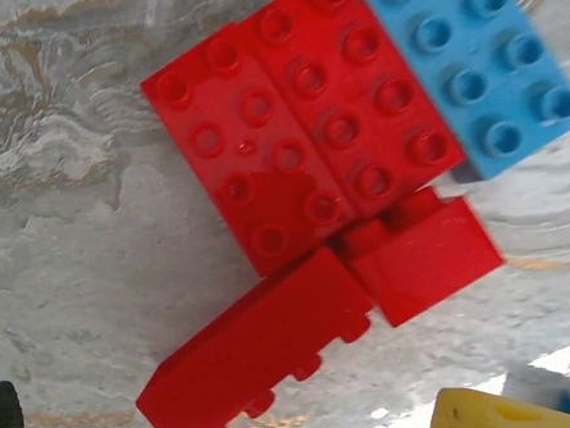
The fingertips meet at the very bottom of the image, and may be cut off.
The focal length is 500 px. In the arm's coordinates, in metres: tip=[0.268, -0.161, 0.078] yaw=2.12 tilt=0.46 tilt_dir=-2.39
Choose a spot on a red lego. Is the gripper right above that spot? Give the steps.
Red lego: at (272, 335)
Where the gripper would land: (234, 366)
Error right in the picture ≈ 0.010 m
Error up in the picture ≈ 0.008 m
Picture right, in the arm's axes = (cos(yaw), sin(yaw)) = (cos(2.12), sin(2.12)) = (-0.522, 0.853)
Picture up, in the arm's axes = (-sin(yaw), cos(yaw)) = (-0.853, -0.522)
Move = error right × picture right + error up × picture up = 0.010 × (-0.522, 0.853) + 0.008 × (-0.853, -0.522) = (-0.012, 0.004) m
Goal = tip + move = (0.268, -0.161) + (-0.012, 0.004) = (0.256, -0.157) m
Length of the move = √((-0.012)² + 0.004²) = 0.013 m
Lined up (within 0.02 m)? 0.013 < 0.02, so yes
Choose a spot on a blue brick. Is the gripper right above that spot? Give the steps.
Blue brick: at (496, 82)
Where the gripper would land: (234, 366)
Error right in the picture ≈ 0.068 m
Error up in the picture ≈ 0.072 m
Picture right, in the arm's axes = (cos(yaw), sin(yaw)) = (cos(2.12), sin(2.12)) = (-0.522, 0.853)
Picture up, in the arm's axes = (-sin(yaw), cos(yaw)) = (-0.853, -0.522)
Move = error right × picture right + error up × picture up = 0.068 × (-0.522, 0.853) + 0.072 × (-0.853, -0.522) = (-0.097, 0.020) m
Goal = tip + move = (0.268, -0.161) + (-0.097, 0.020) = (0.171, -0.141) m
Length of the move = √((-0.097)² + 0.020²) = 0.099 m
Lined up (within 0.02 m)? 0.099 ≥ 0.02, so no
